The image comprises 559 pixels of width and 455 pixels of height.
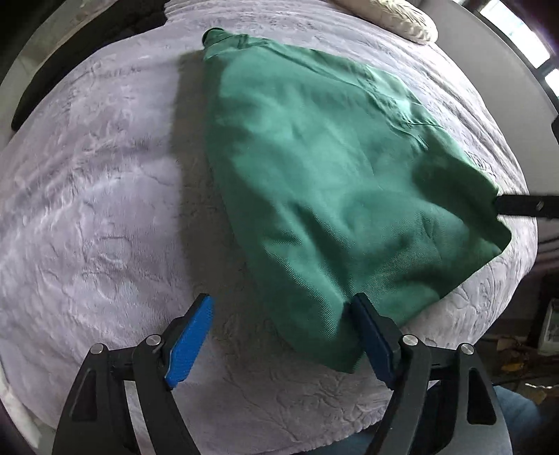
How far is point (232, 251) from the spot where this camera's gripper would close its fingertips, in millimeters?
53

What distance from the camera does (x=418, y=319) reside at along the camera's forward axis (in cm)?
14.9

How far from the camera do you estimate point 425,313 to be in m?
0.15

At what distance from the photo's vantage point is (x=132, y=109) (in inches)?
6.88

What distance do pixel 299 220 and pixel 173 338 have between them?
0.299ft

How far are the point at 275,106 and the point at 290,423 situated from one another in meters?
0.26

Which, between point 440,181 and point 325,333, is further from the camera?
point 440,181

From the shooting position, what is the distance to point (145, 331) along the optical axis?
0.13 meters

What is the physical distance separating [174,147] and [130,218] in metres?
0.08

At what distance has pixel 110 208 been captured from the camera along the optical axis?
5.85 inches

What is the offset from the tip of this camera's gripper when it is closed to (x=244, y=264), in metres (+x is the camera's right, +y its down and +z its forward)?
(-0.028, -0.015, 0.028)

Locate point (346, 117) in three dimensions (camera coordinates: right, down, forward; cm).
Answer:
(5.6, -10.5, 16.3)

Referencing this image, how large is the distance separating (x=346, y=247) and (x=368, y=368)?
0.11 meters

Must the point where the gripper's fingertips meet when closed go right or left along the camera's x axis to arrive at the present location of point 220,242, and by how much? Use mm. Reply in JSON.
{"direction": "left", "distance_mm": 47}

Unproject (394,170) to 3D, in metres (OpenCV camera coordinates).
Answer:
(0.095, -0.057, 0.159)

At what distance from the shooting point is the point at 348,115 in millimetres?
163

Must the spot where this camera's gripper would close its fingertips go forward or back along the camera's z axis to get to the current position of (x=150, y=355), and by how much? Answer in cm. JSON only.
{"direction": "back", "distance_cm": 6.9}

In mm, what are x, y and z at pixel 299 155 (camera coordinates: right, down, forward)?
(11, -55, 138)

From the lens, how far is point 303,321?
0.376 feet

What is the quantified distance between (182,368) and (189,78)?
295 mm

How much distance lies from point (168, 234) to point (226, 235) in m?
0.05

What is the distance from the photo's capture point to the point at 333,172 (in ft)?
0.47

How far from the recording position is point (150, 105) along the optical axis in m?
0.18
